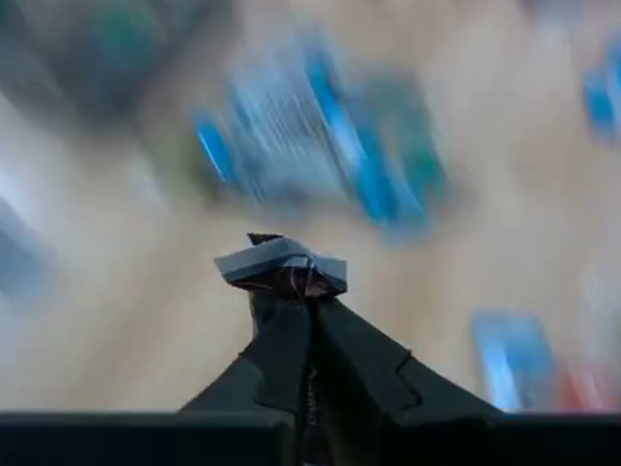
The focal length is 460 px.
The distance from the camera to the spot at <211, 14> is 346 mm.
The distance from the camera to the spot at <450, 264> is 271 mm.
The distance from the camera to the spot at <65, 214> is 286 mm.
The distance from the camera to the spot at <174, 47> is 354 mm.
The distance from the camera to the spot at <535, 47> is 353 mm.
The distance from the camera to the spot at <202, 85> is 338 mm.
